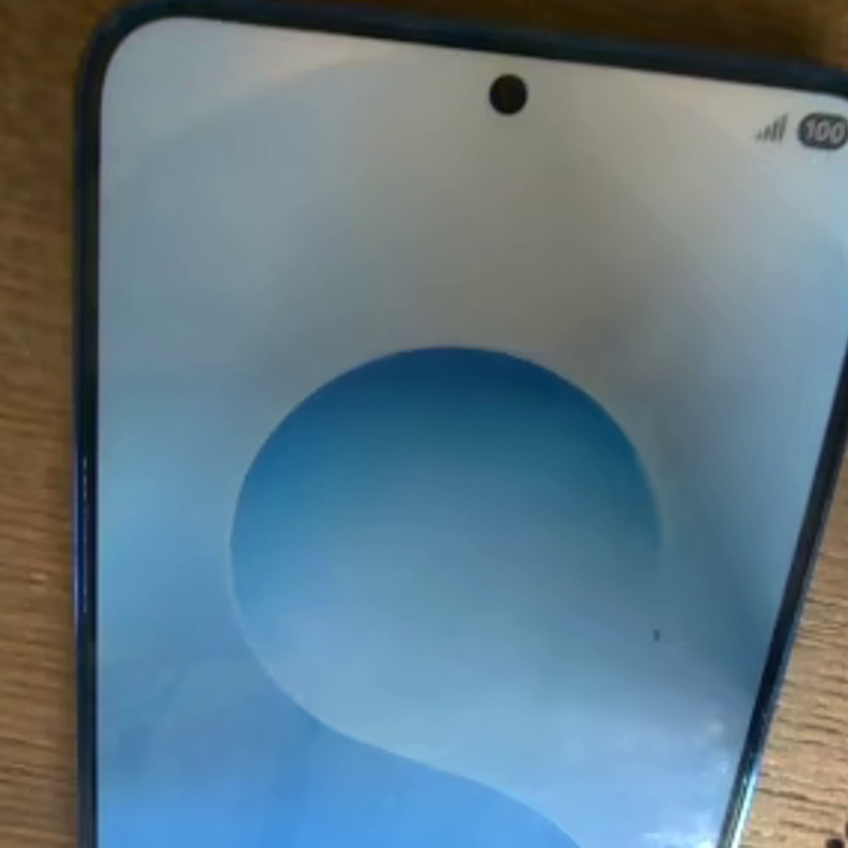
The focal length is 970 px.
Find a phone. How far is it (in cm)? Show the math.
Location: (488, 255)
Edge pixels: (75, 520), (819, 527)
Size in pixels = sqrt((819 - 75)^2 + (527 - 520)^2) = 744 px
Real size ≈ 7.7 cm
Depth = focal length * real size / size in pixels = 970 * 7.7 / 744 = 10.0 cm
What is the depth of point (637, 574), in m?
0.102
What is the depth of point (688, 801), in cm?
11.2
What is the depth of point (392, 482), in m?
0.099
